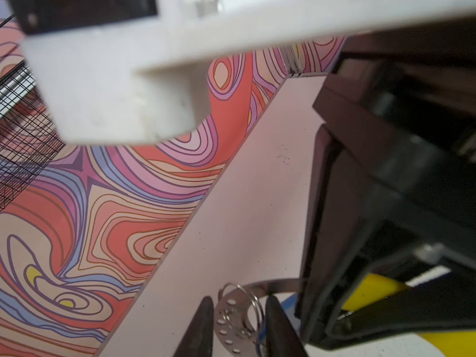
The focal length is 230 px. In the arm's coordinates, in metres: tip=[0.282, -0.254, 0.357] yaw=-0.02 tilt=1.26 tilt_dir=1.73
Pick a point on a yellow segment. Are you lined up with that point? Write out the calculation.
Yellow segment: pixel (462, 346)
Where the gripper would land if lowered vertically: (244, 317)
Error right in the image: about 0.077 m
Error up in the image: about -0.011 m
Image right, in the arm's axes = (cos(yaw), sin(yaw)) = (cos(-0.02), sin(-0.02)) = (1.000, -0.020)
Image up, in the arm's axes = (-sin(yaw), cos(yaw)) = (0.020, 1.000)
Move = error right * image right + error up * image up = 0.077 * (1.000, -0.020) + (-0.011) * (0.020, 1.000) = (0.077, -0.013) m
Goal = tip + move = (0.282, -0.254) + (0.077, -0.013) = (0.359, -0.267) m
Length of the move = sqrt(0.077^2 + (-0.013)^2) = 0.078 m
Lined up (within 0.02 m)? 0.078 >= 0.02, so no
